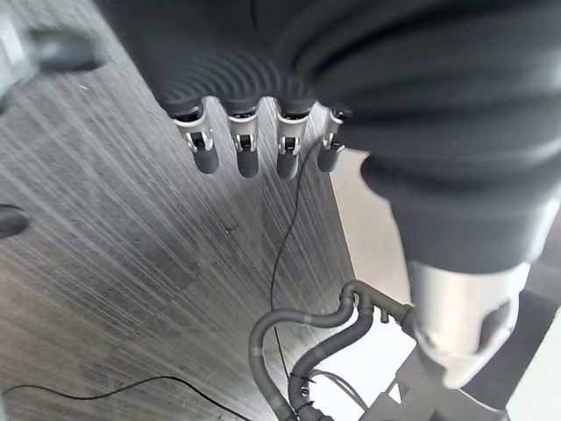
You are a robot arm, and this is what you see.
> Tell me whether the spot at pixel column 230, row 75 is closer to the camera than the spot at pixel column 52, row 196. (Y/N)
Y
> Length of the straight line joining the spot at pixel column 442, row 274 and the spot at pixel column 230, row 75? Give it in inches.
~2.7 in
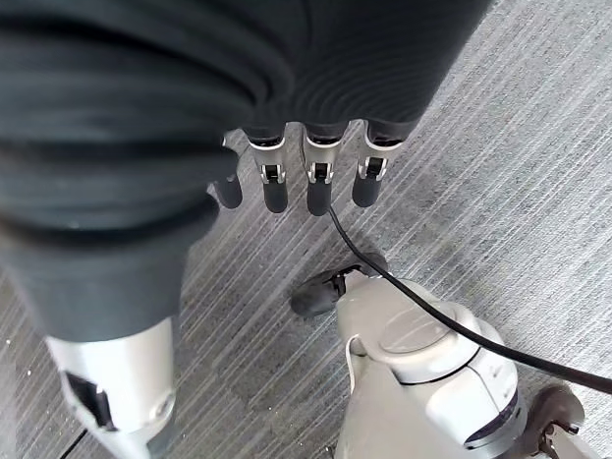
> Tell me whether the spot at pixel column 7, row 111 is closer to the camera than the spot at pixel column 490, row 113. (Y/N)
Y
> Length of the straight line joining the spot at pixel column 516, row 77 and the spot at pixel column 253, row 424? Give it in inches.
~29.2 in
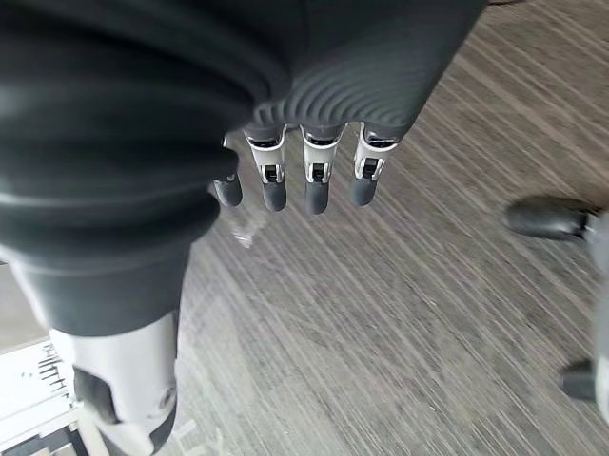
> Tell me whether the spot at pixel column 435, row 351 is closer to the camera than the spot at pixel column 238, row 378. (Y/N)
Y
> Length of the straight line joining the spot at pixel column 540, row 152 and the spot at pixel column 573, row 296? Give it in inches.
~9.5 in
